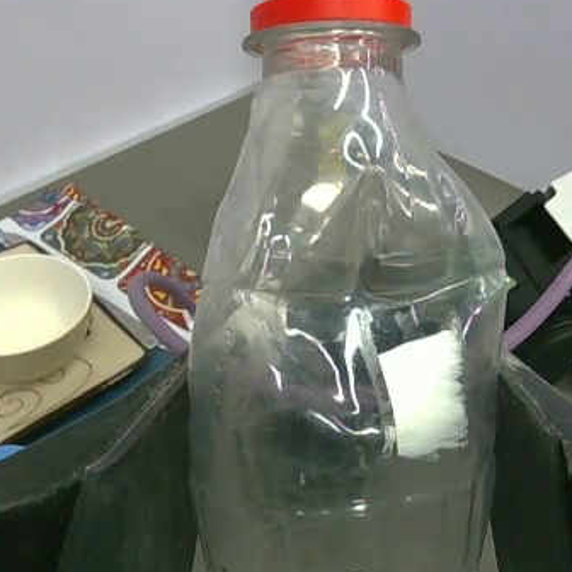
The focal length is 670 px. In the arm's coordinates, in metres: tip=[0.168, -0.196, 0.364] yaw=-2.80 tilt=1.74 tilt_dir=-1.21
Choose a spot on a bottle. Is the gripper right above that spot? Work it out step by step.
Bottle: pixel (349, 331)
Where the gripper would land: (344, 362)
Gap right in the image ~ -0.002 m
Gap up in the image ~ -0.029 m (as if seen from straight overhead; perspective puts the point's pixel above the landing spot)
Image right, in the arm's axes = (cos(yaw), sin(yaw)) = (cos(-2.80), sin(-2.80)) = (-0.942, -0.335)
Image up, in the arm's axes = (-sin(yaw), cos(yaw)) = (0.335, -0.942)
Move = gap right * image right + gap up * image up = -0.002 * (-0.942, -0.335) + (-0.029) * (0.335, -0.942) = (-0.008, 0.028) m
Target = tip + move = (0.168, -0.196) + (-0.008, 0.028) = (0.160, -0.168) m
Distance to move = sqrt((-0.008)**2 + 0.028**2) = 0.029 m
Lined up (within 0.02 m)? 0.029 >= 0.02, so no
